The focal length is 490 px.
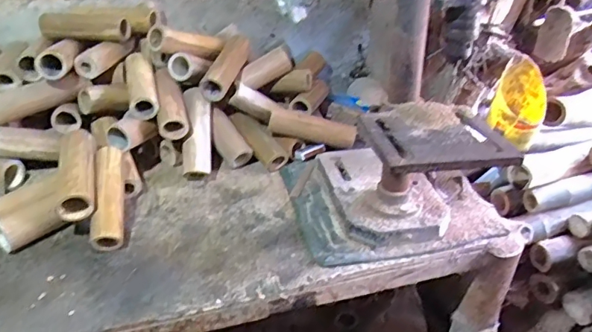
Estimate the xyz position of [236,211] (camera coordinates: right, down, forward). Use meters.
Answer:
(-0.107, 0.081, 0.892)

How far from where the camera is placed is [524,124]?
0.863 m

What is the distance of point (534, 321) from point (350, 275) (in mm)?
500

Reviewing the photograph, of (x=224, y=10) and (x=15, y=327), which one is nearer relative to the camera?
(x=15, y=327)

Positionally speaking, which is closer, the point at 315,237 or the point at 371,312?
the point at 315,237

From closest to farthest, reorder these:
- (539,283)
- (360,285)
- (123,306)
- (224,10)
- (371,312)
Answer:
1. (123,306)
2. (360,285)
3. (539,283)
4. (371,312)
5. (224,10)

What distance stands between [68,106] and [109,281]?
0.407m

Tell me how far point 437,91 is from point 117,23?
2.295ft

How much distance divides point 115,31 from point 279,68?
1.110 feet

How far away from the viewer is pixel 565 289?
0.943m

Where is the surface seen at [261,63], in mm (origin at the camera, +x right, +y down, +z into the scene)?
(-75, -220, 1062)

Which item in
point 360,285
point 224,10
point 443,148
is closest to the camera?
point 443,148

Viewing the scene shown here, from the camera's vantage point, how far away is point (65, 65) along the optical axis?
0.920 meters

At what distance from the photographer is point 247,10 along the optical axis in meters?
1.199

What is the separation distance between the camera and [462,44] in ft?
1.841

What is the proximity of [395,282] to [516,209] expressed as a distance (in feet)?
1.196

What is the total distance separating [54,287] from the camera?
72.3 centimetres

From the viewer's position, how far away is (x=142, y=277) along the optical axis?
2.433 feet

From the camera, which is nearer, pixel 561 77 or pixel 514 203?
pixel 514 203

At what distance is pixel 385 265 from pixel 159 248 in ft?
1.182

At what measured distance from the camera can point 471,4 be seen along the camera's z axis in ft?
1.731

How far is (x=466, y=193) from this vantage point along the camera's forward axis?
2.931 ft

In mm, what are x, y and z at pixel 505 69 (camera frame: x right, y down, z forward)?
(386, -178, 911)
